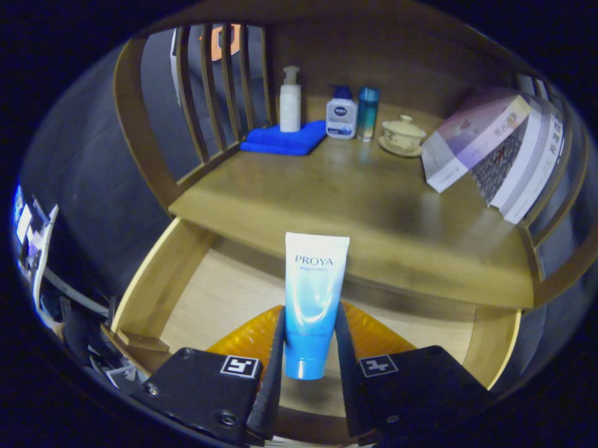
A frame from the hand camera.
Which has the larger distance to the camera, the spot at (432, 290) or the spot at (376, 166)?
The spot at (376, 166).
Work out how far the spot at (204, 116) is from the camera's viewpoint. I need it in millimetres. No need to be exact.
268 mm.
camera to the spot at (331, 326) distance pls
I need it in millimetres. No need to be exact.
122 mm.
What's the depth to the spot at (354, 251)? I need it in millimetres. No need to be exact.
182 mm.
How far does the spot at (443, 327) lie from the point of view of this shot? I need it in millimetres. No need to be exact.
199 mm.
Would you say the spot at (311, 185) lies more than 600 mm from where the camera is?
No.
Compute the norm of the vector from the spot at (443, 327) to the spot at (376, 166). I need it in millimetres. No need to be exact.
313 mm.
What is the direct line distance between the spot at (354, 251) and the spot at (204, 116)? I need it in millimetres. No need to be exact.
337 mm.
